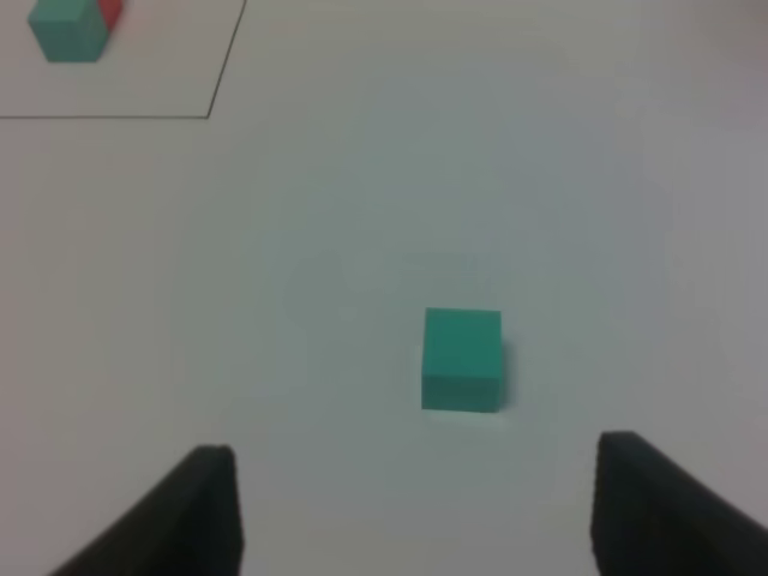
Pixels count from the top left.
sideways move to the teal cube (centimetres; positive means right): 4.3
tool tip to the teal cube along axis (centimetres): 22.5
